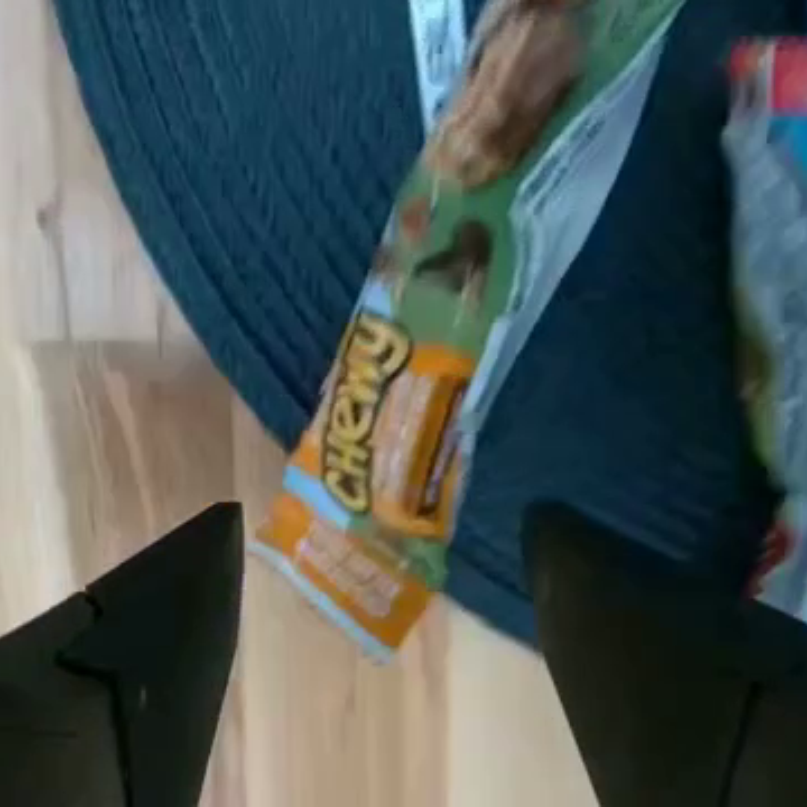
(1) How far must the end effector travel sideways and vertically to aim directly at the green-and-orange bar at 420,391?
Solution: Right by 0.006 m, then up by 0.018 m.
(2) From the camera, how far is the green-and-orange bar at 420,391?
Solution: 0.118 m.
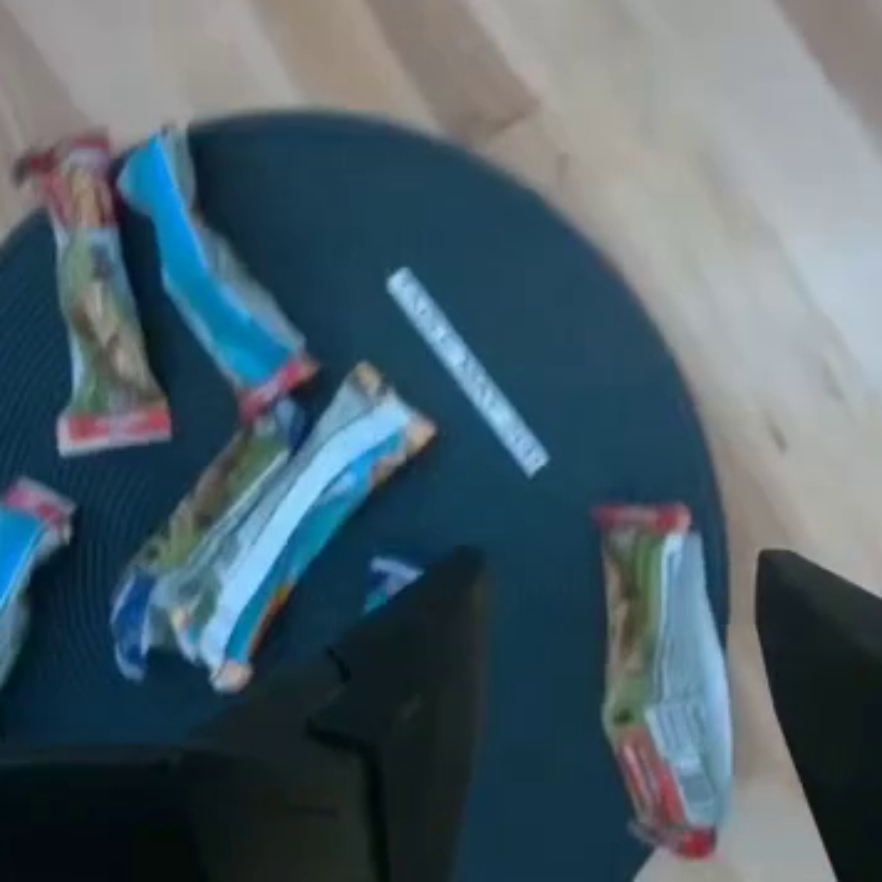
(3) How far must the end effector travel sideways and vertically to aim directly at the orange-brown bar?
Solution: Right by 0.027 m, then down by 0.115 m.
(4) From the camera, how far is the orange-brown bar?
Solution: 0.277 m.
